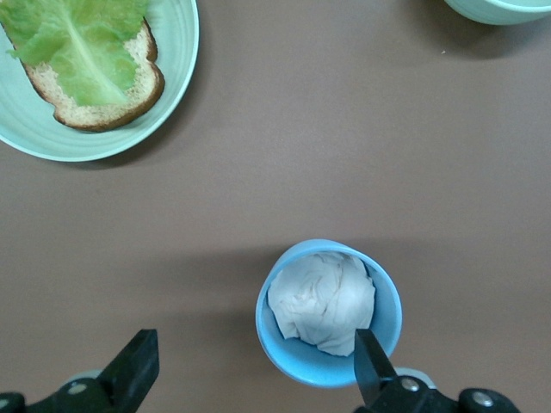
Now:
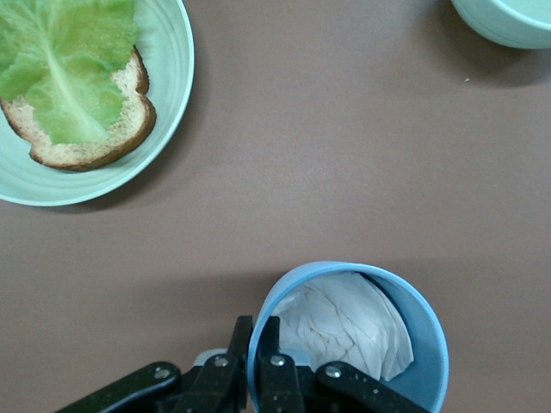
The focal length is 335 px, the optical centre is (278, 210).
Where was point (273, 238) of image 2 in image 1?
[269, 192]
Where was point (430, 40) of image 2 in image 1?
[412, 15]
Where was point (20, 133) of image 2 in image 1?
[44, 97]
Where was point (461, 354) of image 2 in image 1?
[426, 291]
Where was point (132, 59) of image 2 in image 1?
[142, 29]
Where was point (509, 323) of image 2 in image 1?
[468, 266]
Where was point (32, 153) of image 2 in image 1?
[55, 115]
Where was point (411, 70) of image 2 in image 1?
[393, 43]
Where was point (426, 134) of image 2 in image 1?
[405, 101]
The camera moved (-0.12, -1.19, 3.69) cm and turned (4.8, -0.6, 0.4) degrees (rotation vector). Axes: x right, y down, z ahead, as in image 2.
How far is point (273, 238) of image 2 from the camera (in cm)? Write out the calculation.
Same point in image 1: (269, 192)
Lens distortion: small
Corrected for the turn = (269, 192) rotated by (-4.8, 0.6, -0.4) degrees = (272, 220)
Disparity in y = 220 − 238 = -18 px
Pixels from centre = 220 − 210 = 10 px
Depth = (focal length × move down − pixels from centre × move ahead) / disparity = (335 × (-1.19) − 10 × 3.69) / (-18) = (-398.65 − 36.9) / (-18) = -435.55 / (-18) = 24.2 cm
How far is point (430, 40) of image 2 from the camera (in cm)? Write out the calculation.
Same point in image 1: (412, 15)
Lens distortion: small
Corrected for the turn = (412, 15) rotated by (-4.8, 0.6, -0.4) degrees = (409, 49)
Disparity in x = 409 − 430 = -21 px
Pixels from centre = 409 − 278 = 131 px
Depth = (focal length × move right − pixels from centre × move ahead) / disparity = (335 × (-0.12) − 131 × 3.69) / (-21) = (-40.2 − 483.39) / (-21) = -523.59 / (-21) = 24.9 cm
